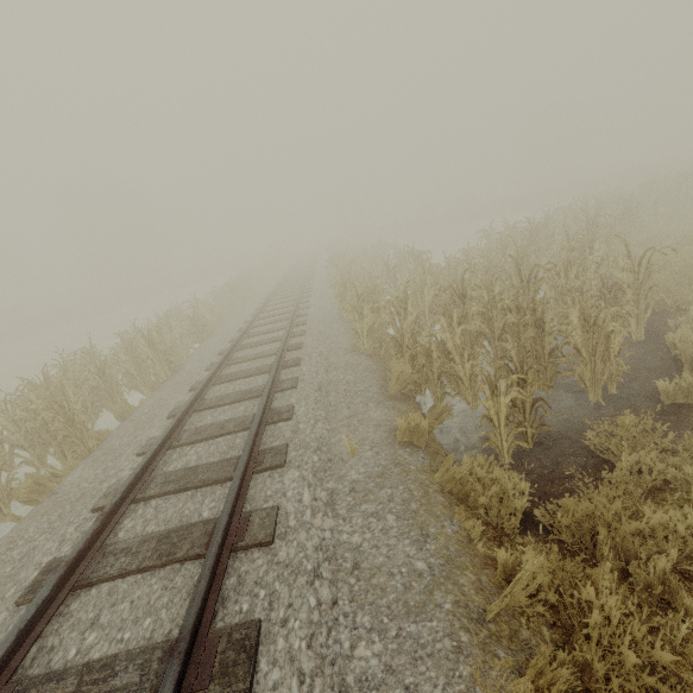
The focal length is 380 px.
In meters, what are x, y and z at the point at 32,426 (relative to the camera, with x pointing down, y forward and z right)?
(1.53, 7.43, -6.07)

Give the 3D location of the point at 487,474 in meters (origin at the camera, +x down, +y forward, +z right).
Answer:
(1.36, 4.09, 1.51)

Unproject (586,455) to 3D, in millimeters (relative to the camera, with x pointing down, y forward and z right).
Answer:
(1363, 4783, 3003)

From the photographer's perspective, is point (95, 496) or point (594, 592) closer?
point (594, 592)

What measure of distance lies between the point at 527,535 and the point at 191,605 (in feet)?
10.4

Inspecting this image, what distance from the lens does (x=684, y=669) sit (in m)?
2.66

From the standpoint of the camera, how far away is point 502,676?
2.53 meters

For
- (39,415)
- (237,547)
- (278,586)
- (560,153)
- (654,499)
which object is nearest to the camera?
(278,586)

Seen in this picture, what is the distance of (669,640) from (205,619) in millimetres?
3408

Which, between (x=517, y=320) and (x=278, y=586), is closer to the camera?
(x=278, y=586)

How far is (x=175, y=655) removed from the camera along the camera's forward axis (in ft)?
8.63

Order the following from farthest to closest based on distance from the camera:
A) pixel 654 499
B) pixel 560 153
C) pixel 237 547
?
1. pixel 560 153
2. pixel 654 499
3. pixel 237 547

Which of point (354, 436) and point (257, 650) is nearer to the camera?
point (257, 650)

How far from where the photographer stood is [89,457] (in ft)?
22.2

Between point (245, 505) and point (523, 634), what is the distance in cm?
285

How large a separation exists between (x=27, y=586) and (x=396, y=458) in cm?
400

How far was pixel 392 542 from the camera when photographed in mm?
3571

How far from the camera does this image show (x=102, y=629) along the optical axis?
3.24 metres

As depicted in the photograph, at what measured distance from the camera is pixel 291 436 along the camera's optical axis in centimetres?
550

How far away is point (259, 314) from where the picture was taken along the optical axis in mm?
14807
